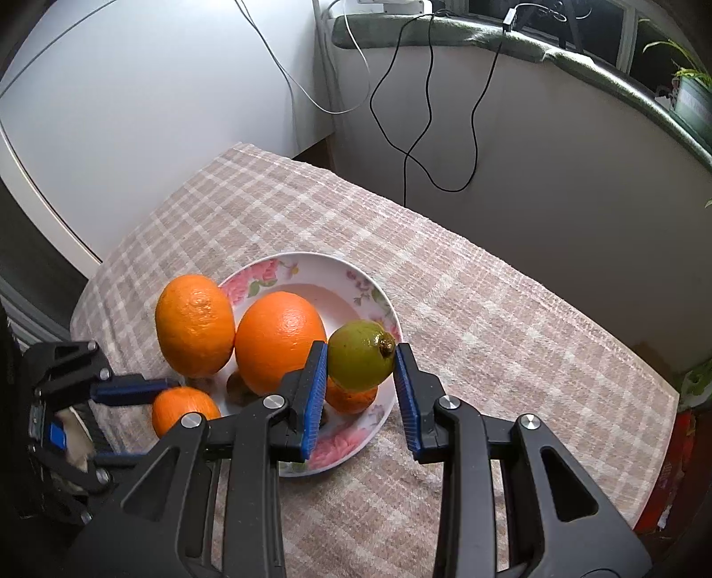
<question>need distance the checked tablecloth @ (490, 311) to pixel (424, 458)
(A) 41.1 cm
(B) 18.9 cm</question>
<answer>B</answer>
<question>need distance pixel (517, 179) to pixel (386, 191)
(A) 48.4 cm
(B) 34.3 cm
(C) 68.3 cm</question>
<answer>B</answer>
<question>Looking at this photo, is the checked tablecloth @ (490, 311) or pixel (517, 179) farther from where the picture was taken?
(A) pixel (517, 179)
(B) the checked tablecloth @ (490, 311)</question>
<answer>A</answer>
